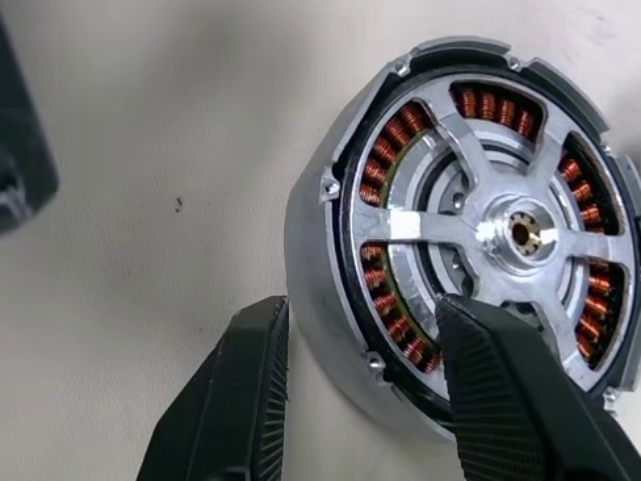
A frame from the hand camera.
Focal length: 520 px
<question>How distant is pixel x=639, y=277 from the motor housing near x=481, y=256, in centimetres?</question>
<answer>5.0 centimetres</answer>
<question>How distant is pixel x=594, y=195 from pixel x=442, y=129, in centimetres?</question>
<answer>5.2 centimetres</answer>
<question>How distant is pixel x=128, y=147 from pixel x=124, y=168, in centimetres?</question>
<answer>0.5 centimetres</answer>
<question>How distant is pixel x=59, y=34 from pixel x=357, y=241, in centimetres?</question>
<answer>7.9 centimetres</answer>
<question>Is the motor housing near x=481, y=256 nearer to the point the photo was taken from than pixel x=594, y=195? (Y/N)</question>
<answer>Y</answer>
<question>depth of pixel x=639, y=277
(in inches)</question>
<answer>5.2 inches</answer>
